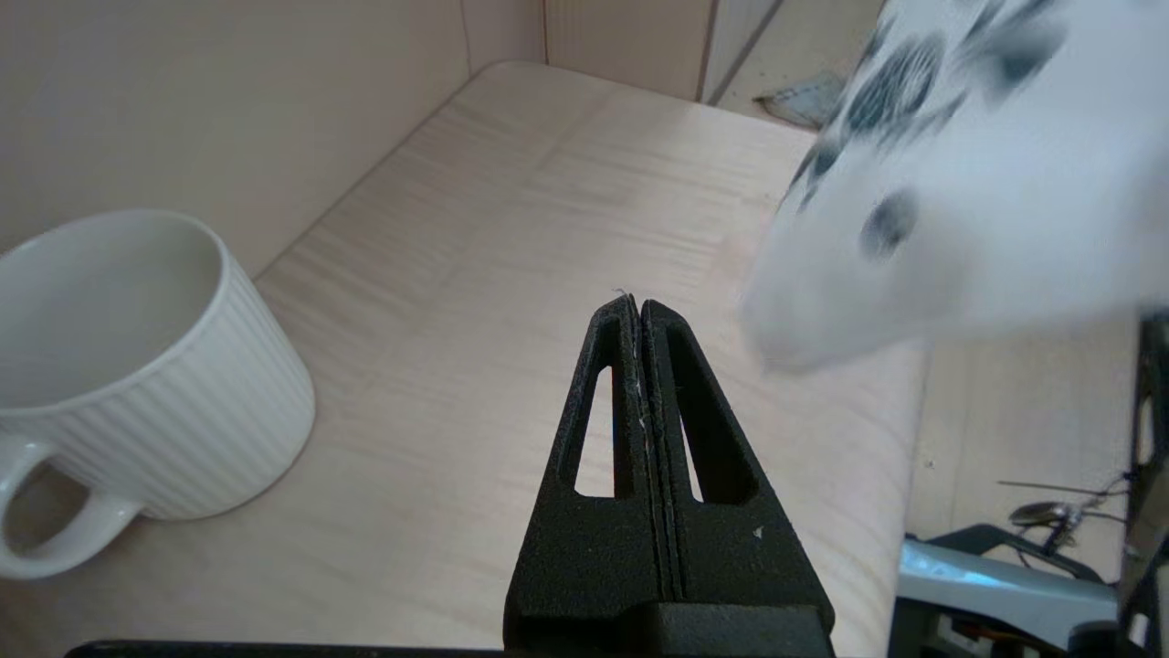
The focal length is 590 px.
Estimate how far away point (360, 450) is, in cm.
26.5
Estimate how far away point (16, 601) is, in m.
0.218
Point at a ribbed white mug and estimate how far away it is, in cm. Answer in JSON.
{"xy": [156, 385], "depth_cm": 18.8}
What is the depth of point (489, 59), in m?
0.465
